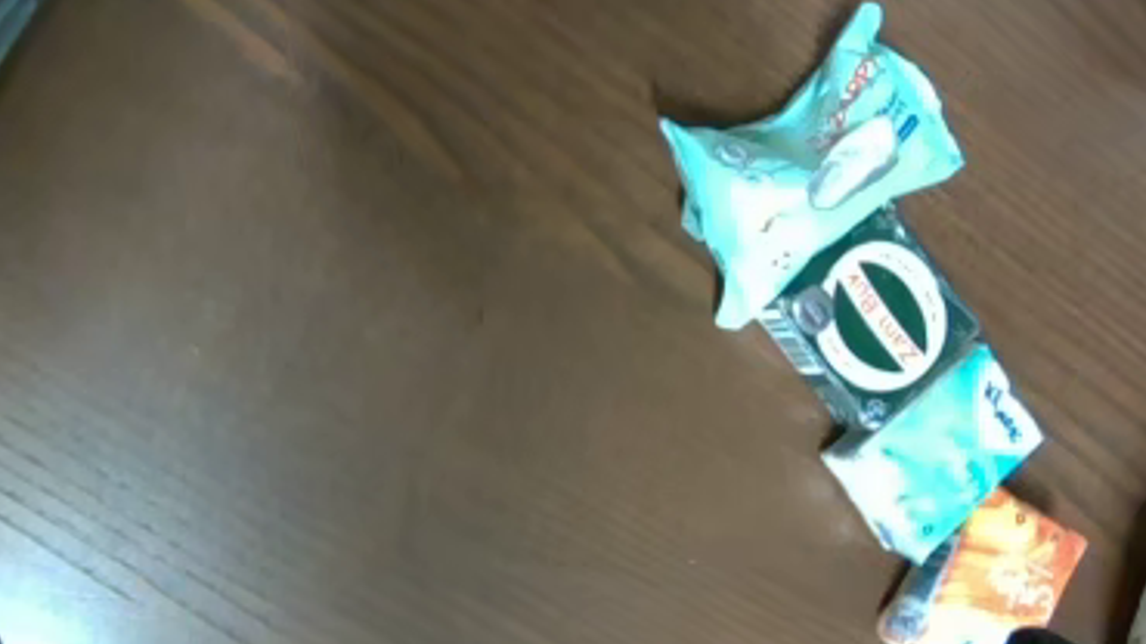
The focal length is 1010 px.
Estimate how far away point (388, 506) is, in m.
0.36
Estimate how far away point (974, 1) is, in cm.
41.4
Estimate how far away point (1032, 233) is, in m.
0.42
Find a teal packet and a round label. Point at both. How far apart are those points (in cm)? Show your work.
Teal packet: pixel (788, 178), depth ~ 35.6 cm
Round label: pixel (887, 332), depth ~ 37.6 cm
Offset across the image ~ 7.0 cm
Depth offset = 37.6 - 35.6 = 2.0 cm
Distance = sqrt(offset across the image**2 + depth offset**2) = sqrt(7.0**2 + 2.0**2) = 7.3 cm
